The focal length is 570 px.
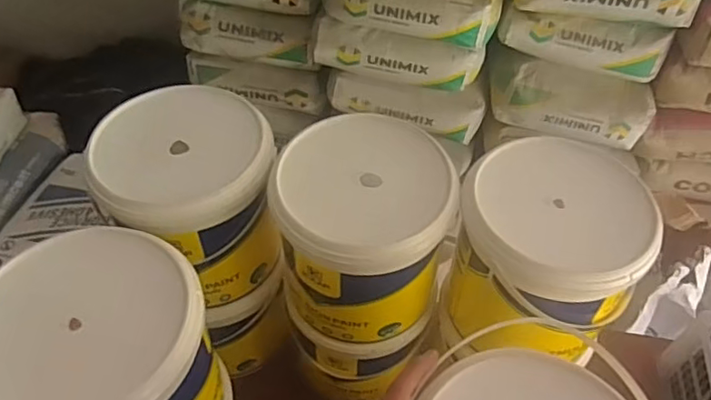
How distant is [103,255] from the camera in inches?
19.14

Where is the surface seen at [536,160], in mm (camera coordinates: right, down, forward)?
(180, -39, 564)

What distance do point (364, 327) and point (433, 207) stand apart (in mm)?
164

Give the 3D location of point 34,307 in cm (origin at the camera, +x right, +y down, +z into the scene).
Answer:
(-25.1, 8.4, 45.9)

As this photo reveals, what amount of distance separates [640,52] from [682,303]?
504 mm

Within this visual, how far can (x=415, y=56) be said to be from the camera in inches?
46.32

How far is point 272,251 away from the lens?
0.69 m

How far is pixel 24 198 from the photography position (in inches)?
59.97

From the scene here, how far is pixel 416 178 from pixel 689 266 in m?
0.72

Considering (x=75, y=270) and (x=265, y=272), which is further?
(x=265, y=272)

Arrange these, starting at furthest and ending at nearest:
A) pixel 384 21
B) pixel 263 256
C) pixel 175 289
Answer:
pixel 384 21 → pixel 263 256 → pixel 175 289

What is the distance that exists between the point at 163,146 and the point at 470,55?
748 mm

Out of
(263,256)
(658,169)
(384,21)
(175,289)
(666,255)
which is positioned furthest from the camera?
(658,169)

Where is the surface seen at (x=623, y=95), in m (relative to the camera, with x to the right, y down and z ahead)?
(0.572, -0.222, 1.202)

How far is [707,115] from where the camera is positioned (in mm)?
1218

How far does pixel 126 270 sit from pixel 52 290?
0.06 metres

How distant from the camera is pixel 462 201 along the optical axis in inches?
21.69

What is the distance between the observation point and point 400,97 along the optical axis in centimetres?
126.0

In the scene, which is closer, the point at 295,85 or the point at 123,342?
the point at 123,342

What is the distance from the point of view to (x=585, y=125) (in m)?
1.23

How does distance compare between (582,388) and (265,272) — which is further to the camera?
(265,272)

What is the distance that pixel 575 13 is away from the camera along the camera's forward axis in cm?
111.1

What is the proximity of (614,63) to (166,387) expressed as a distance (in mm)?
1089
